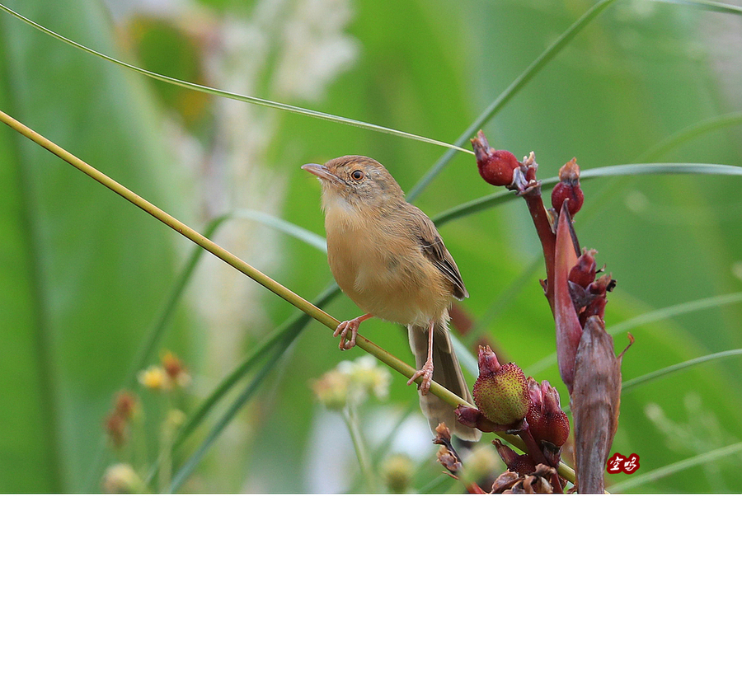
Input: Please estimate the real-world length of the red seed pod at pixel (500,390), taking its longest visible dimension. [centimetres]
Output: Approx. 2.4cm
Input: Give your best guess for how wide the dried brown leaf sheath is. [centimetres]
Output: Approx. 1.3cm
Input: open gripper how much for the red seed pod at pixel (500,390) (centimetres)?
Output: Approx. 1.6cm
